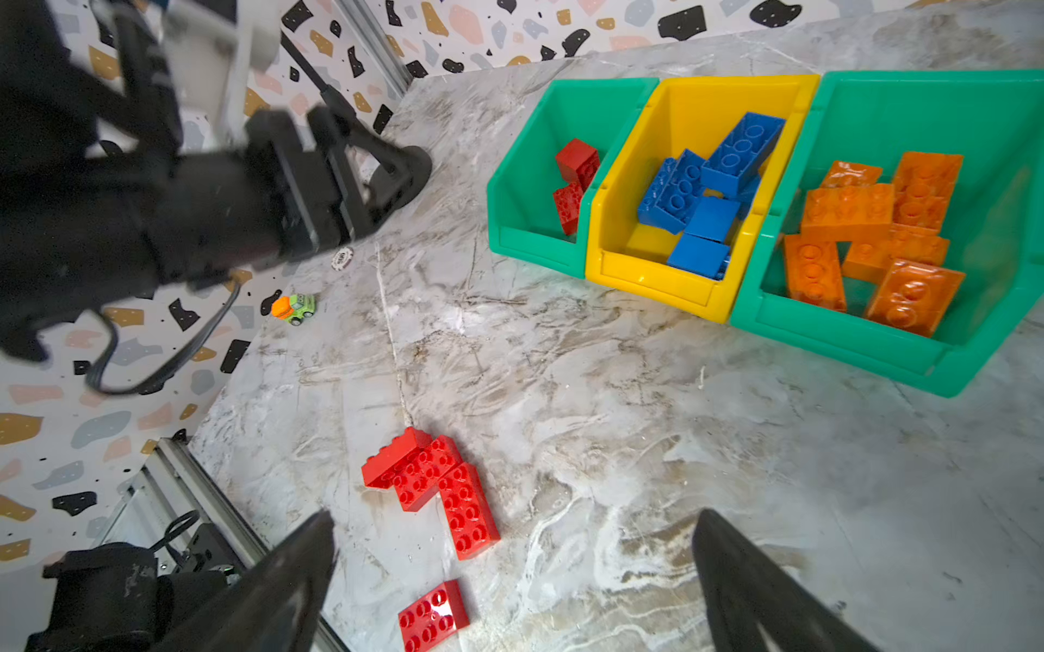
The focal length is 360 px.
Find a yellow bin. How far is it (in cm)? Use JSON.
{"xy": [694, 110], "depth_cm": 33.2}
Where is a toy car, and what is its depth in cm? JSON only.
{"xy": [295, 306], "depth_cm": 52.0}
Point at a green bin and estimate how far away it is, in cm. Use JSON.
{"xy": [878, 116], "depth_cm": 26.3}
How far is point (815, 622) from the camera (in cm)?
6.0
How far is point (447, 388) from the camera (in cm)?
38.7
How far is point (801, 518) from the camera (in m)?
0.234
